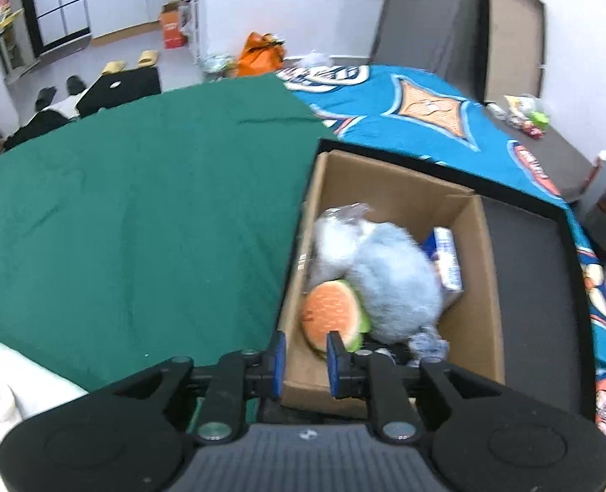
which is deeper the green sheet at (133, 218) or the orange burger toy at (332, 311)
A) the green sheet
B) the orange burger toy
A) the green sheet
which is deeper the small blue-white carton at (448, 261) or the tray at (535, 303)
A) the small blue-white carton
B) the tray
B) the tray
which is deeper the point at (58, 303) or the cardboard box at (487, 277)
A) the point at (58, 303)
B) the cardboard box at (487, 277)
A) the point at (58, 303)
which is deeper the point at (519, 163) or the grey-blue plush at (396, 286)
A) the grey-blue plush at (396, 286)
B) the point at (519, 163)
B) the point at (519, 163)
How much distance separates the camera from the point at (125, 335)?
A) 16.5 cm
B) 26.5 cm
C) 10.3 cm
B) 26.5 cm
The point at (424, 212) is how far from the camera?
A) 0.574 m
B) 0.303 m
B) 0.303 m
